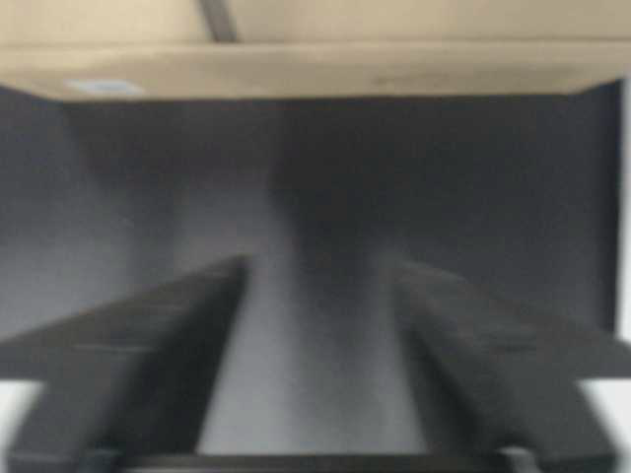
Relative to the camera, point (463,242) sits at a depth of 25.0 centimetres.
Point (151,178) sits 25.0 centimetres from the camera.
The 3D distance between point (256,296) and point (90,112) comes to 9.6 centimetres.
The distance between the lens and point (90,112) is 24.7 centimetres.
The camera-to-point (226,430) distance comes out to 26.1 centimetres.
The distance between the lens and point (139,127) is 24.8 centimetres.
